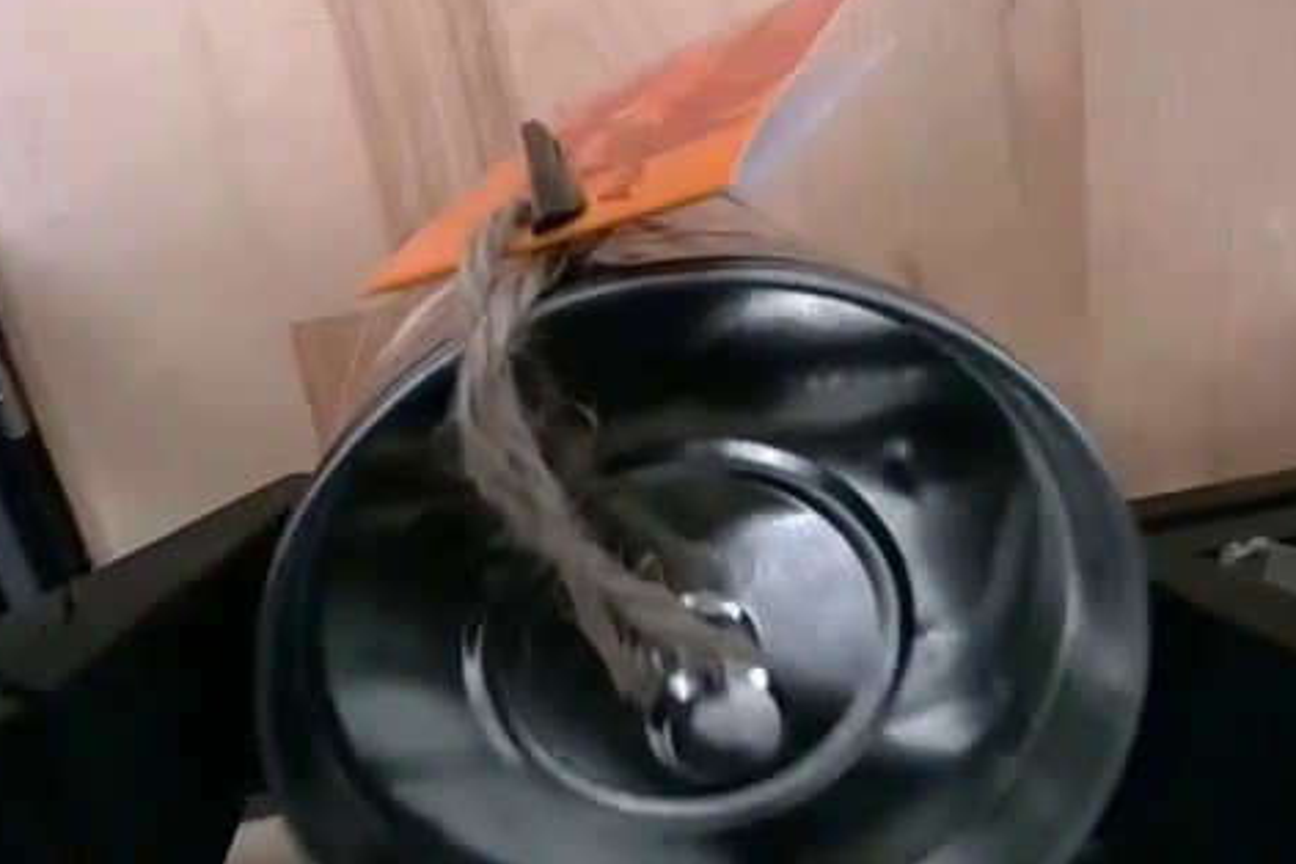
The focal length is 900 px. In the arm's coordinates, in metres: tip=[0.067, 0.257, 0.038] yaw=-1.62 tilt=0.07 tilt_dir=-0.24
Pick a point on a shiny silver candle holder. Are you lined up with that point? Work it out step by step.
Shiny silver candle holder: at (700, 620)
Going straight down, the gripper lands at: (656, 519)
Gap right in the image ~ 0.000 m
Gap up in the image ~ 0.010 m (measured in the arm's xy plane; from this camera angle, the point appears below the landing spot)
Image right, in the arm's axes = (cos(yaw), sin(yaw)) = (cos(-1.62), sin(-1.62)) = (-0.049, -0.999)
Image up, in the arm's axes = (-sin(yaw), cos(yaw)) = (0.999, -0.049)
Move = gap right * image right + gap up * image up = 0.000 * (-0.049, -0.999) + 0.010 * (0.999, -0.049) = (0.010, 0.000) m
Target = tip + move = (0.067, 0.257) + (0.010, 0.000) = (0.077, 0.257) m
Length of the move = sqrt(0.010**2 + 0.000**2) = 0.010 m
Lined up (within 0.02 m)? 0.010 < 0.02, so yes
